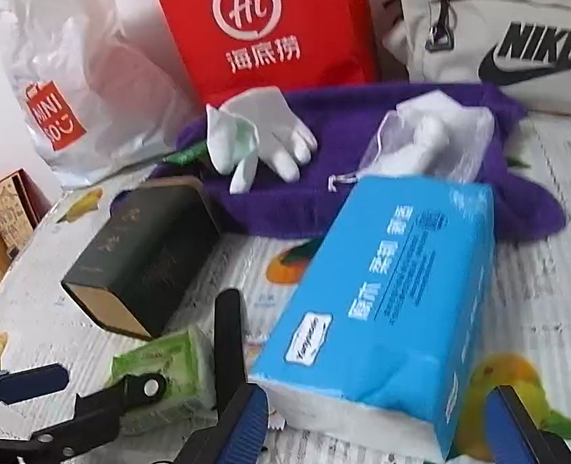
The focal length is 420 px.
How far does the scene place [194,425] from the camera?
230 millimetres

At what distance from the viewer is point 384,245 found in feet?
0.683

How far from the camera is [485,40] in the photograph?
364mm

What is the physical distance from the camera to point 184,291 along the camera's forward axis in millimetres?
321

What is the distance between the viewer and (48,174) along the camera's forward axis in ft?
2.679

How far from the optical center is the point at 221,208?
34.6 centimetres

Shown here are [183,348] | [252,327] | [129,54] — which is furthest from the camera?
[129,54]

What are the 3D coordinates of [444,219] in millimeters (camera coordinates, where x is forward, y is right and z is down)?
(209, 84, -8)

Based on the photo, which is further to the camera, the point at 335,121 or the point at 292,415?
the point at 335,121

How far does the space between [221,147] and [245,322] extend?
159mm

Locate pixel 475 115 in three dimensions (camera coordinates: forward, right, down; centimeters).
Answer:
(30.8, 15.1, -10.0)

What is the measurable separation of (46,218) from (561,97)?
691mm

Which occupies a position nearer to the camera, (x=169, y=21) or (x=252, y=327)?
(x=252, y=327)

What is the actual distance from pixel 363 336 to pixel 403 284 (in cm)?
3.2

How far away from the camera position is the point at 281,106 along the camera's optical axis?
433mm

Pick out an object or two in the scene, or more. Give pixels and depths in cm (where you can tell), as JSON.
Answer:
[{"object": "white Miniso plastic bag", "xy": [64, 83], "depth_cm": 44.4}, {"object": "white glove", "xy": [267, 139], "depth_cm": 40.7}, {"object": "green packet", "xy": [165, 366], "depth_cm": 24.5}, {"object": "grey Nike pouch", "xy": [542, 42], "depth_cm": 33.3}, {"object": "clear drawstring bag", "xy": [435, 137]}, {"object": "purple towel", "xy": [294, 211], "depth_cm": 31.7}]

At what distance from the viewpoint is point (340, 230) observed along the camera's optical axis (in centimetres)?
23.3

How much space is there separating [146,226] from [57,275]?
214 millimetres
